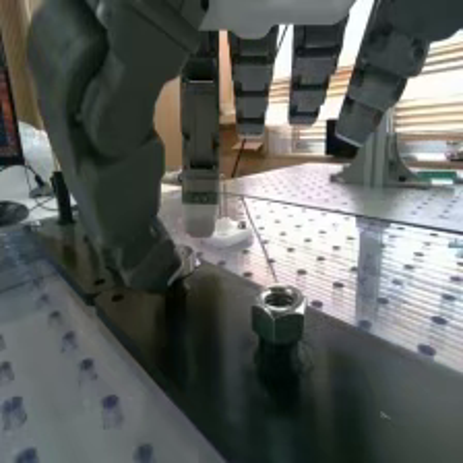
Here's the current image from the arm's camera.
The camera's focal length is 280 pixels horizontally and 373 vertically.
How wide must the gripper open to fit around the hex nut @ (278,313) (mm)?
Around 17 mm, I'd say.
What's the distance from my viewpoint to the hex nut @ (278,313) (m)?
Roughly 0.09 m from the viewpoint.
